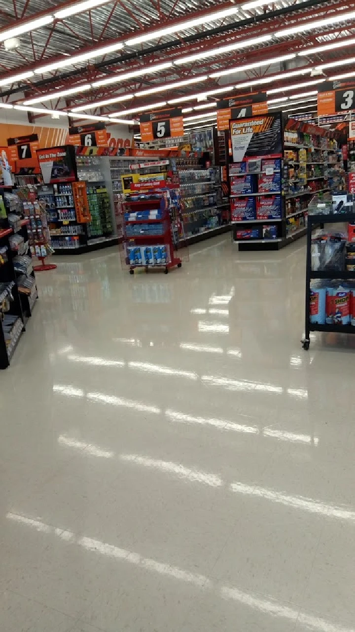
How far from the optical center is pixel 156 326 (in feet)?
18.1

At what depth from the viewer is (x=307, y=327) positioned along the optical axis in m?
4.29

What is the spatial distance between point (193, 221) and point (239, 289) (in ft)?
21.1

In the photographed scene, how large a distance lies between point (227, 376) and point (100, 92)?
725 inches

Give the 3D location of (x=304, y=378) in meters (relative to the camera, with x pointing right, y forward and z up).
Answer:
(1.04, 3.75, -0.51)

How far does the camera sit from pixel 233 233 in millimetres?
10758

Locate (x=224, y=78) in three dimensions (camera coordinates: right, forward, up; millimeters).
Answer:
(2170, 21000, 10940)

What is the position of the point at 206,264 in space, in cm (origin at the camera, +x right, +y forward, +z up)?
(61, 942, 106)

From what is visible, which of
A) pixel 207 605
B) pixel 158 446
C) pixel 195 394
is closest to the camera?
pixel 207 605

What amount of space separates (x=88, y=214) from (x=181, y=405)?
32.4 ft

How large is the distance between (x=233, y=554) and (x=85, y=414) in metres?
1.76

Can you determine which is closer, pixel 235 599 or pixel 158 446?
pixel 235 599

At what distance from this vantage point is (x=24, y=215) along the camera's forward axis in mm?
9430

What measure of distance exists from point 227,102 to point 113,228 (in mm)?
5837

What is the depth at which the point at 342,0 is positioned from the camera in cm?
1190

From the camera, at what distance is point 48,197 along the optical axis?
41.6 feet

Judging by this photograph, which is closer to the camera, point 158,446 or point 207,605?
point 207,605

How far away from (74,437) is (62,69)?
17.9m

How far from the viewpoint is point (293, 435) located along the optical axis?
9.57ft

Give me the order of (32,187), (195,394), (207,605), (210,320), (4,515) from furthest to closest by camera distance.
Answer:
(32,187)
(210,320)
(195,394)
(4,515)
(207,605)

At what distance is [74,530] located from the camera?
2.24 metres

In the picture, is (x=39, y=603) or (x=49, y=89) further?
(x=49, y=89)

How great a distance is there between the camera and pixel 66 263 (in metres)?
11.3
